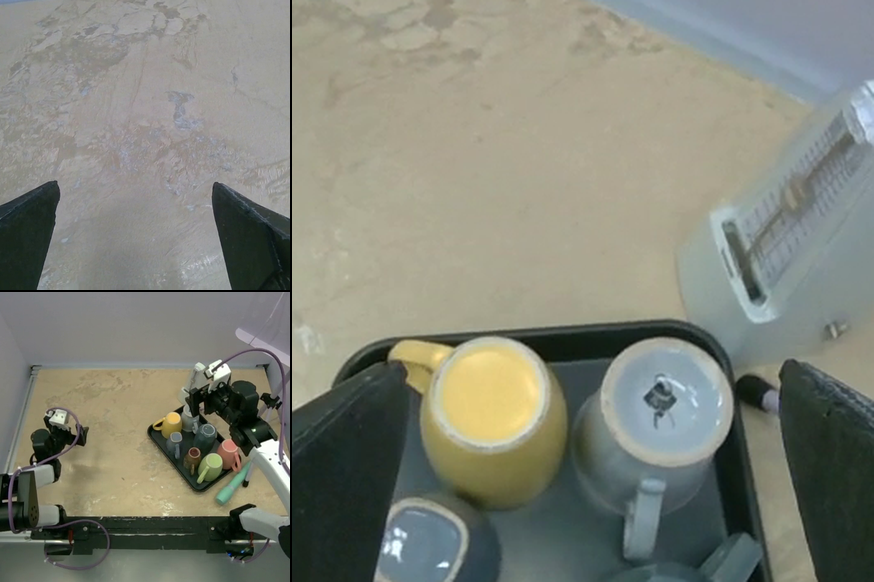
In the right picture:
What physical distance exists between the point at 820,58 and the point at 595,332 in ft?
0.983

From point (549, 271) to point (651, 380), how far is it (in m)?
0.147

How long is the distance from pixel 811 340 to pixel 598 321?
5.41 inches

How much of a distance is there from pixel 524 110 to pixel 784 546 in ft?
1.156

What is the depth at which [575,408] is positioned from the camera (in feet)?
1.448

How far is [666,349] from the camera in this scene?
0.366m

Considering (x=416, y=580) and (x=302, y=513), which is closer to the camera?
(x=302, y=513)

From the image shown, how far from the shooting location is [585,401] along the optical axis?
0.421 metres

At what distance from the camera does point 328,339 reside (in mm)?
454

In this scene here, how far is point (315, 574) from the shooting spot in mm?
98

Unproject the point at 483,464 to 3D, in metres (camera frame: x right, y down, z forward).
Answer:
(-0.047, 0.082, 0.338)

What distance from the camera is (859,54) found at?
0.543 metres

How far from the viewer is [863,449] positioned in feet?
0.336

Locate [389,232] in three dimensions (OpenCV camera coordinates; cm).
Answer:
(-13.1, -4.0, 48.9)

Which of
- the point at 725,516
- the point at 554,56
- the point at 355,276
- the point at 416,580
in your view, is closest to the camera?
the point at 416,580

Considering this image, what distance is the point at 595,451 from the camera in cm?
38.6

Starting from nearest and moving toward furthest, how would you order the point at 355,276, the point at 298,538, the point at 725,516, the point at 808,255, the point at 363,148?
the point at 298,538 → the point at 808,255 → the point at 725,516 → the point at 355,276 → the point at 363,148

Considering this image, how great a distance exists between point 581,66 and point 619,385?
0.306 metres

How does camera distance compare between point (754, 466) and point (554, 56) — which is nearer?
point (754, 466)

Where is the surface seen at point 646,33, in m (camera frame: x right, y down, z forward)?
(0.052, -0.211, 0.584)

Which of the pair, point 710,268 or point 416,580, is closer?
point 416,580

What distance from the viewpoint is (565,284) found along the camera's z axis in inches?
18.95

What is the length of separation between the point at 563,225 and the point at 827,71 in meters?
0.255
